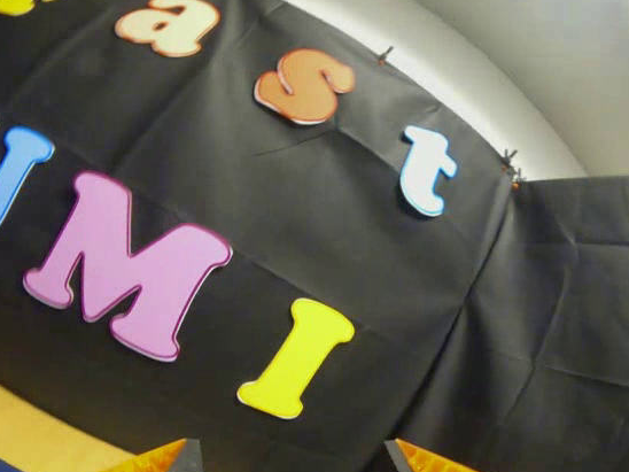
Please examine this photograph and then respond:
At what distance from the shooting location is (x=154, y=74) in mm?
674

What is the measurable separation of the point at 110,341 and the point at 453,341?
81.5 cm

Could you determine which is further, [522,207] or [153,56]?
[522,207]

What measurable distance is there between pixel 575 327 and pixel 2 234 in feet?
4.18

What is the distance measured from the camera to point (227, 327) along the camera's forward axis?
0.69m

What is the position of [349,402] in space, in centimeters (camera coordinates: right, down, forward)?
(8.8, 43.6, 77.3)

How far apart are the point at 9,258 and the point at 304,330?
2.124 ft

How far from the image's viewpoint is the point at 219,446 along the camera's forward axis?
2.208ft

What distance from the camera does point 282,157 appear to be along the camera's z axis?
75.5cm

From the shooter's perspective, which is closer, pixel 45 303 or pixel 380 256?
pixel 45 303

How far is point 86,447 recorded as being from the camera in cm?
53.7

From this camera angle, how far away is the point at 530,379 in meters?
0.68

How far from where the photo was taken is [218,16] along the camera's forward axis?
2.429 ft

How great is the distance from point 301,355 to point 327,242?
0.27 meters

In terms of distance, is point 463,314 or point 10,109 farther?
point 463,314

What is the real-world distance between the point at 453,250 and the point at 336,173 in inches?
15.36

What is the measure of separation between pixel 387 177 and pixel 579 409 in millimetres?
748

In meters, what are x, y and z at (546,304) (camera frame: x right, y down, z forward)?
(0.582, 0.173, 0.768)

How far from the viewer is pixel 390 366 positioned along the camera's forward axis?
81.0 centimetres

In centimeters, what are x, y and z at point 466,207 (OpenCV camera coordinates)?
(41.9, -9.8, 95.3)

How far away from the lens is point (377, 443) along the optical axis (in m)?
0.79
